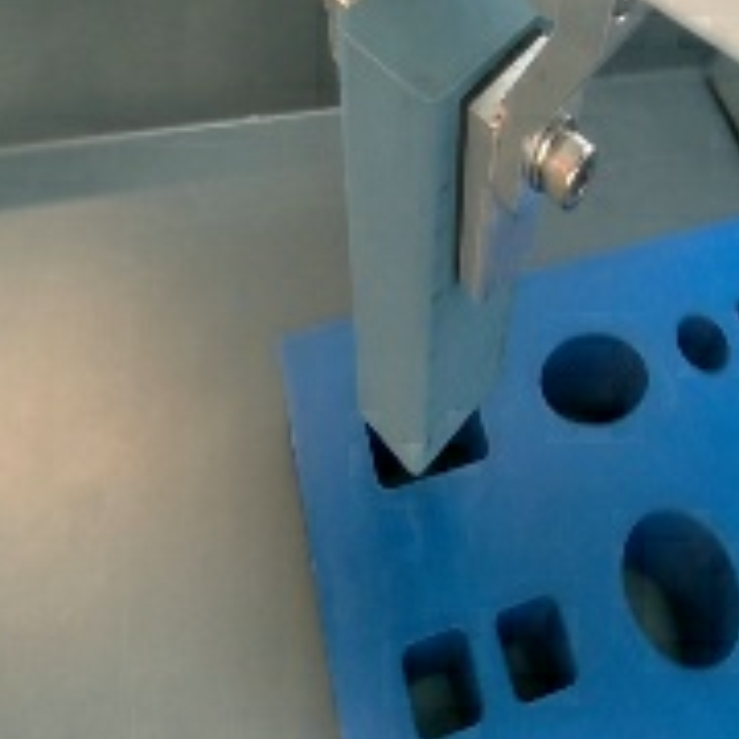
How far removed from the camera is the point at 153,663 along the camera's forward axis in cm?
25.4

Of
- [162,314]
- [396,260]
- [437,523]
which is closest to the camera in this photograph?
[396,260]

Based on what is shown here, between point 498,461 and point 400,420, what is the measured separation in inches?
2.70

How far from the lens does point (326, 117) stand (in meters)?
0.378

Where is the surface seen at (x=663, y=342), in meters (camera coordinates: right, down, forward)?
(0.121, -0.008, 0.258)

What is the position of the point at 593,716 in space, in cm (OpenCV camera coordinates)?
(7.1, 8.3, 20.1)

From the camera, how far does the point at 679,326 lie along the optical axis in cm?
26.3

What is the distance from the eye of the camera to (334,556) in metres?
0.221

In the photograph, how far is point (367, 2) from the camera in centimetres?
12.1

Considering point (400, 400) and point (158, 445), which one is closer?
point (400, 400)

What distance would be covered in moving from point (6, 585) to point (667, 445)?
26.4cm

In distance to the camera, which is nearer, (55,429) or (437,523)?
(437,523)

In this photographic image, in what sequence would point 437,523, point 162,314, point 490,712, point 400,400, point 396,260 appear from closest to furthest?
point 396,260 < point 400,400 < point 490,712 < point 437,523 < point 162,314

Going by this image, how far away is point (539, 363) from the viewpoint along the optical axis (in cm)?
25.3

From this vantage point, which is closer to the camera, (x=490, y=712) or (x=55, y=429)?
(x=490, y=712)

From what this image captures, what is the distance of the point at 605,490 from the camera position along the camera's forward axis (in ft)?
0.759

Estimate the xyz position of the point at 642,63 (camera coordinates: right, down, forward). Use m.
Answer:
(0.176, -0.148, 0.396)

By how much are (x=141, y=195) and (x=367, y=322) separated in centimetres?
23.1

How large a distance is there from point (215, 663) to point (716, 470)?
0.200 m

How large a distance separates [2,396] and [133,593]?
0.099 m

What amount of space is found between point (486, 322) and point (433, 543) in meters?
0.077

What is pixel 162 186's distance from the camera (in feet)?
1.156

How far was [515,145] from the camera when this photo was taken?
0.113m
